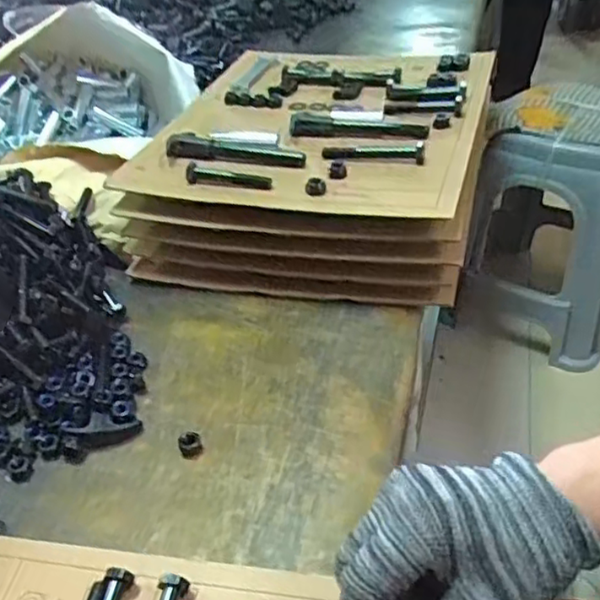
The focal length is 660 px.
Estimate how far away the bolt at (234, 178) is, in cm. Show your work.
Edges: (185, 173), (271, 180)
True span ≈ 7.3 cm
Apparent span = sqrt((271 - 185)^2 + (180 - 173)^2) = 86 px
Depth = focal length * true span / apparent span = 660 * 7.3 / 86 = 56.0 cm
